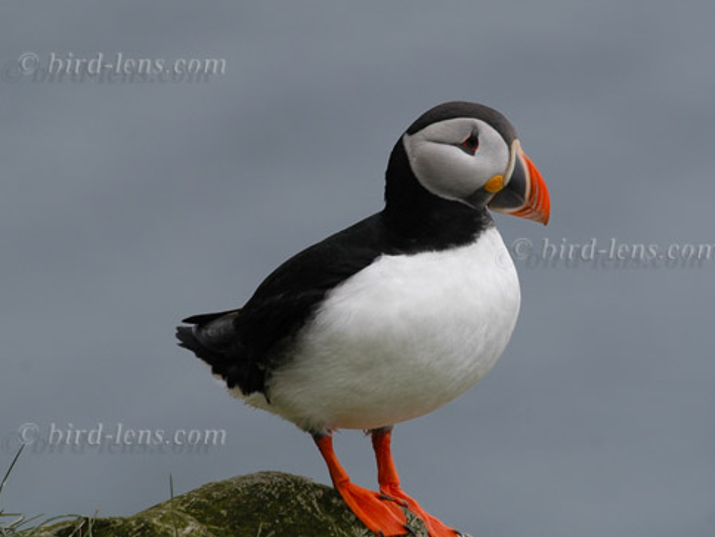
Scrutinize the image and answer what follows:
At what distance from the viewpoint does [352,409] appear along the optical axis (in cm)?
1248

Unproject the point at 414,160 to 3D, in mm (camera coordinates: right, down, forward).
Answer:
(295, -560, 12634)

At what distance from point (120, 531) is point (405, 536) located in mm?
1797

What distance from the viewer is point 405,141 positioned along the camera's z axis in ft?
41.9

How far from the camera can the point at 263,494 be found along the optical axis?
1263cm

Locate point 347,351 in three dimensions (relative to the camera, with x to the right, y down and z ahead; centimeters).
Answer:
(-5, 41, 1212)

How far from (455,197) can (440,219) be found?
16 centimetres

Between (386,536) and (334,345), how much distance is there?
3.57 ft

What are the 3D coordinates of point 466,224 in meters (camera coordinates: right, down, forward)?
(0.57, -0.23, 12.70)

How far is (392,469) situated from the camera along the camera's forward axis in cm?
1379

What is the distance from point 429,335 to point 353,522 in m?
1.19

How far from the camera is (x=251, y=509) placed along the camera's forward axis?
12.5 metres

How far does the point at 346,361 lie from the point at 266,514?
3.00ft

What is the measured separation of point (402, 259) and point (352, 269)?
0.86 ft

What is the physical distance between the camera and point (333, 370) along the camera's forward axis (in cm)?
1228

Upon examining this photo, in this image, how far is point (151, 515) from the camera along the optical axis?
11.8 m

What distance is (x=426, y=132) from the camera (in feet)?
41.3

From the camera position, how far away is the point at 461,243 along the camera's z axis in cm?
1263
